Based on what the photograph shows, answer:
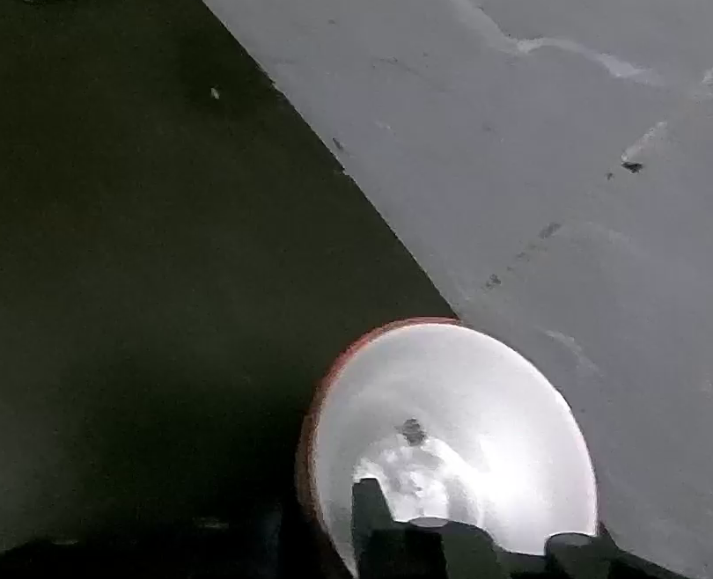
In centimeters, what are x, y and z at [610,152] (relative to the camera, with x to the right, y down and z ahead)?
(7.2, -3.9, 17.4)

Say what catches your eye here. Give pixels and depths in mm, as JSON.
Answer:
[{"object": "bowl", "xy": [474, 428], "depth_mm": 179}, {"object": "grey tiled wall", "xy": [664, 40], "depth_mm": 149}]

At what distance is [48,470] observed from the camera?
148 millimetres

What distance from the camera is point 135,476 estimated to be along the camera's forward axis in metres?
0.156

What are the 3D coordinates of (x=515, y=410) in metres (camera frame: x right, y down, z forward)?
(0.044, 0.033, 0.177)

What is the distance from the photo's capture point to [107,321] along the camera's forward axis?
0.577 feet

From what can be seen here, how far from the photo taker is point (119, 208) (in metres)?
0.197

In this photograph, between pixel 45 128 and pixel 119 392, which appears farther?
pixel 45 128

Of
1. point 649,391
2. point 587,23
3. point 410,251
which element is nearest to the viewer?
point 587,23

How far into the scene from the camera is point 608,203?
0.592 feet

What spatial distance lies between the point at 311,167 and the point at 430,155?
47 mm

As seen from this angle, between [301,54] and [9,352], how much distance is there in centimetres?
15.6

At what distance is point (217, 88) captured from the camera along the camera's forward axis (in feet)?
0.801

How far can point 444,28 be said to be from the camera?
196 mm

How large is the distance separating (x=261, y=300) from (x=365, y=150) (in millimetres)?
75

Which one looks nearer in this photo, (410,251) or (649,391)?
(649,391)

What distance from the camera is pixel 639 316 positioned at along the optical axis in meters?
0.186

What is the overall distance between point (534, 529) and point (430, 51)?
0.150m
